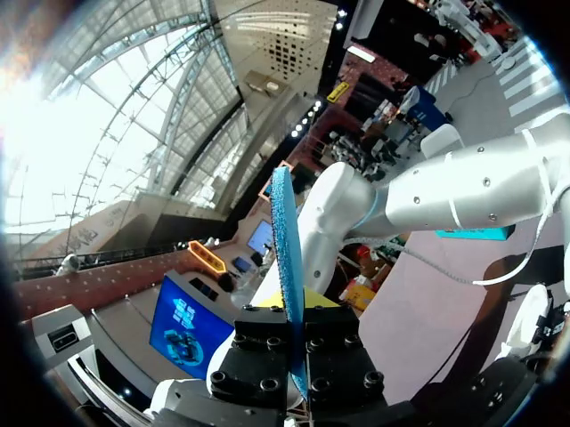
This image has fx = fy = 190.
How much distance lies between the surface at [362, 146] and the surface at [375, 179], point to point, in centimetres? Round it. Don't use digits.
Ninety-nine centimetres

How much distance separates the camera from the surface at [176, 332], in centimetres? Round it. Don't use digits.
One hundred one centimetres

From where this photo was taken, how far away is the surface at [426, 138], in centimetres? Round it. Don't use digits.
One hundred seventeen centimetres

